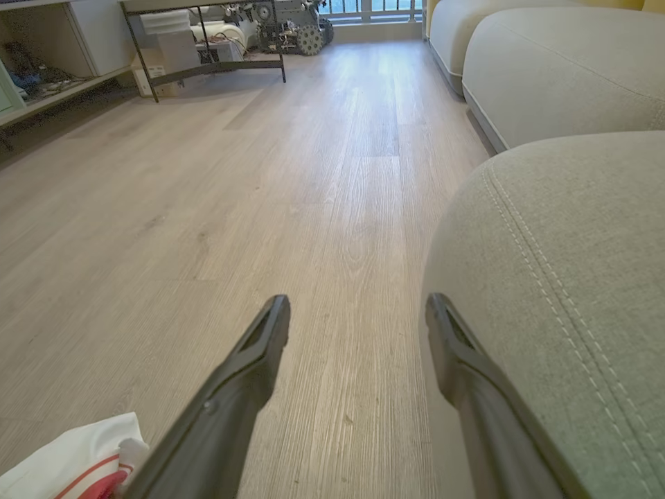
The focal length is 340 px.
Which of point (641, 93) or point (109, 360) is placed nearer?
point (641, 93)

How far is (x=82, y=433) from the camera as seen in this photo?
12.98 inches

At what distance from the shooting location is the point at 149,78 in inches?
71.71

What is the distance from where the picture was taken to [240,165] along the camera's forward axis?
116.1cm

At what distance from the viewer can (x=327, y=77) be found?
6.642 ft

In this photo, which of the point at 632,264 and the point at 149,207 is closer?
the point at 632,264

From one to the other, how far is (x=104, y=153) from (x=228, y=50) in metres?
1.368

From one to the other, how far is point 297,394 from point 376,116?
4.037 ft

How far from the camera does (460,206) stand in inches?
11.79

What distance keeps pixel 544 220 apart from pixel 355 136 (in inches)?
44.49

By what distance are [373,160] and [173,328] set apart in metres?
0.756

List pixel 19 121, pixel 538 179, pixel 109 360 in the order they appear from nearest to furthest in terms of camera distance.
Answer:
1. pixel 538 179
2. pixel 109 360
3. pixel 19 121

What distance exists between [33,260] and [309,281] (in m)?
0.692

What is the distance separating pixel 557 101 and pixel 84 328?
95.1 cm

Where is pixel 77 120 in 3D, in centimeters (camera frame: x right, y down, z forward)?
(-129.1, -65.7, 178.9)

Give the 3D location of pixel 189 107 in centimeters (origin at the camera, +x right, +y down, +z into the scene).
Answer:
(-71.7, -71.7, 176.1)

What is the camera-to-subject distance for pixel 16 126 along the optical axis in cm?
183.3

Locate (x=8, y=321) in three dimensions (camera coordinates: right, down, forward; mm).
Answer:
(-635, 141, 693)

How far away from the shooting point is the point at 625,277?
0.150 m

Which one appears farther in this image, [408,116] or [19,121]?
[19,121]

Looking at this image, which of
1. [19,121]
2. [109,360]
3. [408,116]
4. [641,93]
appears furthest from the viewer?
[19,121]

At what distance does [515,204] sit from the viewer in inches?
9.21

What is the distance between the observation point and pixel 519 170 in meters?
0.261
